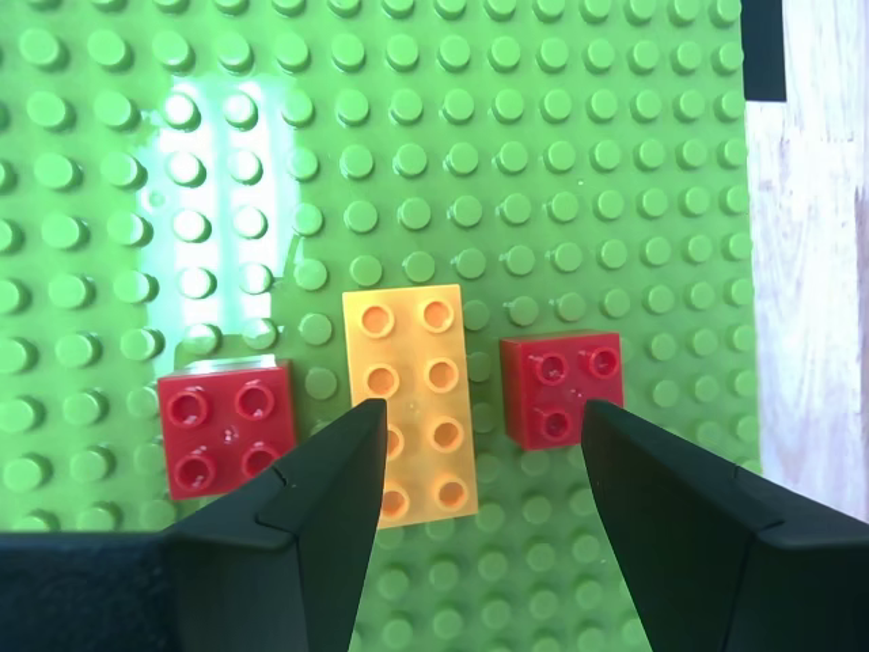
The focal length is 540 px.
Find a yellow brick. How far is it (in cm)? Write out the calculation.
Location: (405, 333)
Endpoints: (401, 289), (421, 522)
Size in the image = sqrt((421 - 401)**2 + (522 - 289)**2) = 234 px
Physical size ~ 6.5 cm
Depth = focal length * physical size / size in the image = 540 * 6.5 / 234 = 15.0 cm
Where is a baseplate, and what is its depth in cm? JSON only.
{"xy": [222, 163], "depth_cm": 15.3}
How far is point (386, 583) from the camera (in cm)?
16.9
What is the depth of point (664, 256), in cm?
17.8
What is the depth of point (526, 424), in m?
0.155
